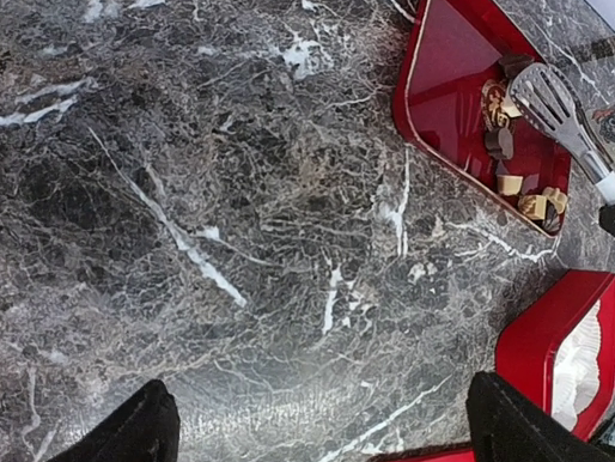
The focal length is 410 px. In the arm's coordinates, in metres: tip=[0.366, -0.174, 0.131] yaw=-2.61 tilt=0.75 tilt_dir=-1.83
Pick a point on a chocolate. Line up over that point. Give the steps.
Chocolate: at (499, 141)
Where the gripper would land: (193, 312)
Gap right in the image ≈ 0.227 m
Gap up in the image ≈ 0.102 m
Image right, in the arm's axes = (cos(yaw), sin(yaw)) = (cos(-2.61), sin(-2.61)) = (-0.862, -0.507)
Image up, in the arm's axes = (-sin(yaw), cos(yaw)) = (0.507, -0.862)
Move = gap right * image right + gap up * image up = 0.227 * (-0.862, -0.507) + 0.102 * (0.507, -0.862) = (-0.144, -0.203) m
Goal = tip + move = (0.366, -0.174) + (-0.144, -0.203) = (0.222, -0.377) m
Distance to move = sqrt((-0.144)^2 + (-0.203)^2) = 0.249 m
Lined up before moving (within 0.02 m)? 0.249 >= 0.02, so no
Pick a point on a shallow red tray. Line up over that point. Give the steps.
Shallow red tray: at (462, 34)
Where the gripper would land: (193, 312)
Gap right in the image ≈ 0.211 m
Gap up in the image ≈ 0.194 m
Image right, in the arm's axes = (cos(yaw), sin(yaw)) = (cos(-2.61), sin(-2.61)) = (-0.862, -0.507)
Image up, in the arm's axes = (-sin(yaw), cos(yaw)) = (0.507, -0.862)
Move = gap right * image right + gap up * image up = 0.211 * (-0.862, -0.507) + 0.194 * (0.507, -0.862) = (-0.084, -0.274) m
Goal = tip + move = (0.366, -0.174) + (-0.084, -0.274) = (0.282, -0.448) m
Distance to move = sqrt((-0.084)^2 + (-0.274)^2) = 0.287 m
Lined up before moving (within 0.02 m)? 0.287 >= 0.02, so no
